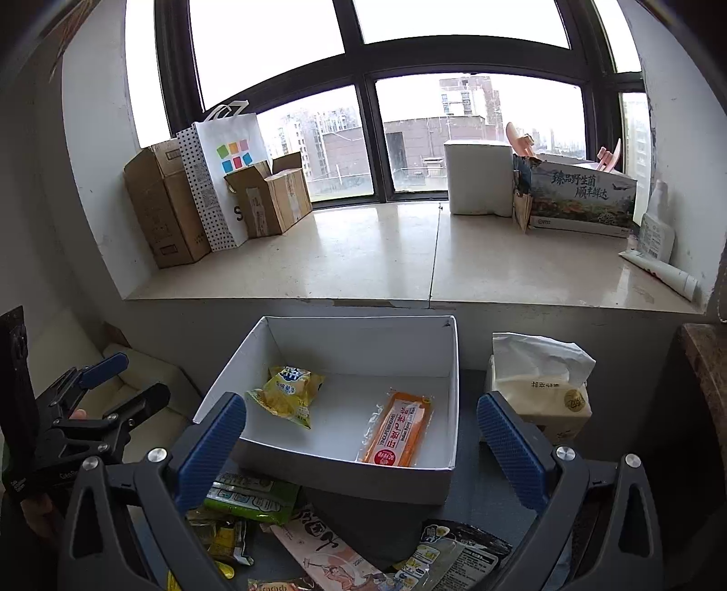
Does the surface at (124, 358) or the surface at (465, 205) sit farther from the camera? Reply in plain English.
Given the surface at (124, 358) and the surface at (465, 205), the farther one from the lens is the surface at (465, 205).
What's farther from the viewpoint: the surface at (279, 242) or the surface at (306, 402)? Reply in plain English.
Looking at the surface at (279, 242) and the surface at (306, 402), the one further back is the surface at (279, 242).
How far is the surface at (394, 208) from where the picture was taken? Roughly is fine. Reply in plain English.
The depth of the surface at (394, 208) is 751mm.
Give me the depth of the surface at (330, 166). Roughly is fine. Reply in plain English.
Relative to the camera, the surface at (330, 166) sits at a depth of 839mm.
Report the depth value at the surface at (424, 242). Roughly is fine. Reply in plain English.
The camera depth at the surface at (424, 242) is 519mm.
